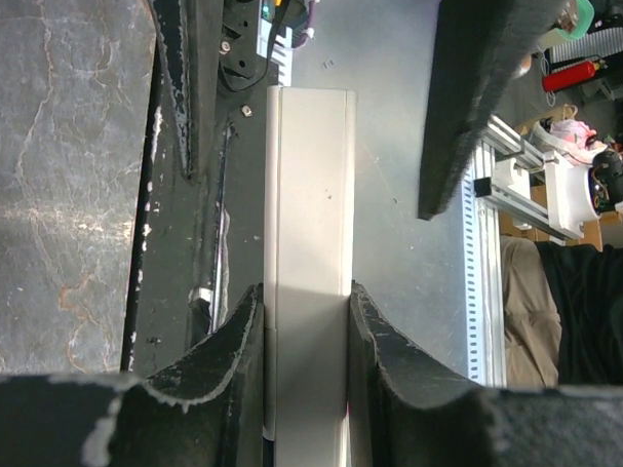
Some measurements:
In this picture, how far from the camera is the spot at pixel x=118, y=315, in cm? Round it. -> The camera is 29 centimeters from the spot at pixel x=118, y=315.
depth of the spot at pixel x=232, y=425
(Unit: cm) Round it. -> The spot at pixel x=232, y=425 sits about 6 centimeters away.
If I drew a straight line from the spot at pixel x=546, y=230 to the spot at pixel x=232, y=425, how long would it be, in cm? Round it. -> ~94 centimeters
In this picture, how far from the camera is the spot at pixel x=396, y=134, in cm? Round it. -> Approximately 55 centimeters.
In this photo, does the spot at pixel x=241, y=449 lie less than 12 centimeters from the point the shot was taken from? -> Yes.
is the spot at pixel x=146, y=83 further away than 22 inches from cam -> No.
